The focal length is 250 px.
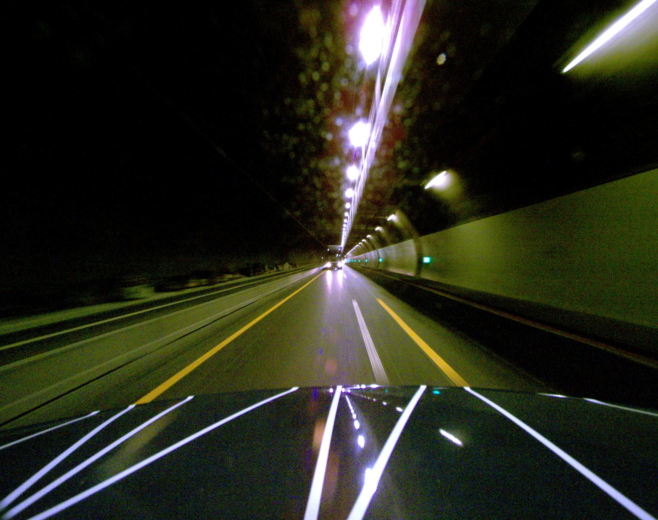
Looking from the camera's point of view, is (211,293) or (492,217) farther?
(211,293)

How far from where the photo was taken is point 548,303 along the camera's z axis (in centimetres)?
673

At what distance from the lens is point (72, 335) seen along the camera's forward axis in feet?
21.4

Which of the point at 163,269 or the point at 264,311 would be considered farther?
the point at 163,269

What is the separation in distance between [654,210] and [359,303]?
7.41 m

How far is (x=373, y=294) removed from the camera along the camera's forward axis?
1136 cm

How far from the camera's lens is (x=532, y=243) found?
24.5 feet

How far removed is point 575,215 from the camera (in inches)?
233

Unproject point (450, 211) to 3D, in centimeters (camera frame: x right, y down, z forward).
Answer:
(592, -235, 1175)

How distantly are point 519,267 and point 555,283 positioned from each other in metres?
1.50

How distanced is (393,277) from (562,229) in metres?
14.5

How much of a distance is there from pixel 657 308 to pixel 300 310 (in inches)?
323

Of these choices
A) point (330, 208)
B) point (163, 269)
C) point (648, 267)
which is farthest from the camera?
point (330, 208)

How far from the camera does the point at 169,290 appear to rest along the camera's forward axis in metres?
14.0

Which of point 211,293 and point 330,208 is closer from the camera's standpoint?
point 211,293

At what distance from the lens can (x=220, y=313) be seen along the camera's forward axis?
721 cm

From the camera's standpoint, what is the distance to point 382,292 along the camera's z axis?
39.5ft

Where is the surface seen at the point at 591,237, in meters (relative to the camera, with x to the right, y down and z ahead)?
(6.29, -0.54, 5.64)

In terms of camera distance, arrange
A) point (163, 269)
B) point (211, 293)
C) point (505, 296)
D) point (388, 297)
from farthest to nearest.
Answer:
point (163, 269) > point (211, 293) > point (388, 297) > point (505, 296)

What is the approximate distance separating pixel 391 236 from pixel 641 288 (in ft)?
68.9

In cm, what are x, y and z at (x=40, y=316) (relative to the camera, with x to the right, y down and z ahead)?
(-961, 190, 876)

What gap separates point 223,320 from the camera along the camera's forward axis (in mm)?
7177

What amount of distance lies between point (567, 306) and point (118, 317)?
13.4 meters
